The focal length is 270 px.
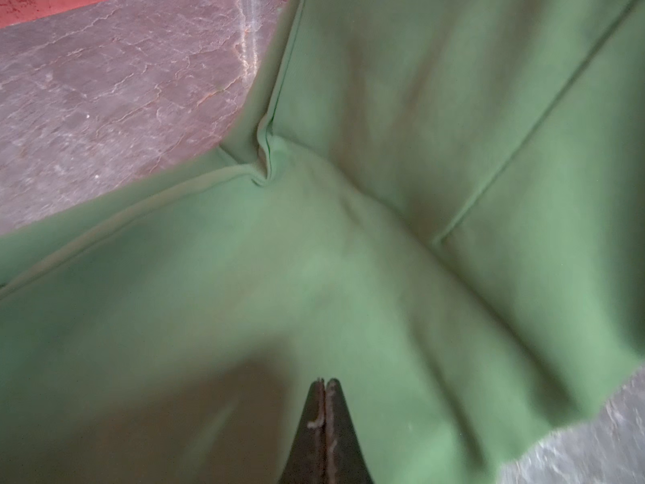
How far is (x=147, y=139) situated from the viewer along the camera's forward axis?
0.216 metres

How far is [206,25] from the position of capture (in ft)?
1.012

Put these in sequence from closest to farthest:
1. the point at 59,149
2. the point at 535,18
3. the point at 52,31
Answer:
the point at 535,18
the point at 59,149
the point at 52,31

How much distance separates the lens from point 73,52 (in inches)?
9.88

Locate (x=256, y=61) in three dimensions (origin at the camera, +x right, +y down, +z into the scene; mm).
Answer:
(-71, -182, 292)

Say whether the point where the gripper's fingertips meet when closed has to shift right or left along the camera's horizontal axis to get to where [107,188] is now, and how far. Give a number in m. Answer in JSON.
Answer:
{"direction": "left", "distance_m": 0.149}

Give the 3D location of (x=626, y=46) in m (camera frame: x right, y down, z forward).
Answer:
(0.069, -0.042, 0.061)

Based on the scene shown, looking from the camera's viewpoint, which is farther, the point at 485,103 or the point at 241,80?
the point at 241,80

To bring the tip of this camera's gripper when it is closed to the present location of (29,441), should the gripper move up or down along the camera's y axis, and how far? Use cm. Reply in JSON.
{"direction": "down", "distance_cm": 2.5}

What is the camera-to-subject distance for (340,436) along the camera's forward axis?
0.227 ft

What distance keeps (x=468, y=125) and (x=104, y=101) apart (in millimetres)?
280

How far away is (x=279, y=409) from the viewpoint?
0.125m

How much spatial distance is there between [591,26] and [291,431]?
158 mm

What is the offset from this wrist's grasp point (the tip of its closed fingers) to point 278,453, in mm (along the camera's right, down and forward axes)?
(-20, 34, 21)

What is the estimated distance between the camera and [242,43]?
30.3cm

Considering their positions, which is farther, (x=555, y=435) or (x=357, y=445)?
(x=555, y=435)

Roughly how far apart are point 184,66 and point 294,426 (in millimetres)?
305

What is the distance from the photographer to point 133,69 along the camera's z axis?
9.97 inches

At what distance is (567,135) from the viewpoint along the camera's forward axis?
6.9cm

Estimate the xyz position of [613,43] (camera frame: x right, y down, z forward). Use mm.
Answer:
(67, -43, 61)

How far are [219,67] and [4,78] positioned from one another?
0.550 feet

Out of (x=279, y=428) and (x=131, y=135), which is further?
(x=131, y=135)

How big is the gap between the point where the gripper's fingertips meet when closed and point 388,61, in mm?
117

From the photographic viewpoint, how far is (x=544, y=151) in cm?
7.2

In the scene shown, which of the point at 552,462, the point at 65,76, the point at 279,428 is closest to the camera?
the point at 279,428

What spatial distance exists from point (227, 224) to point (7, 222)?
0.138 metres

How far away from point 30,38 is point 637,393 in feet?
1.808
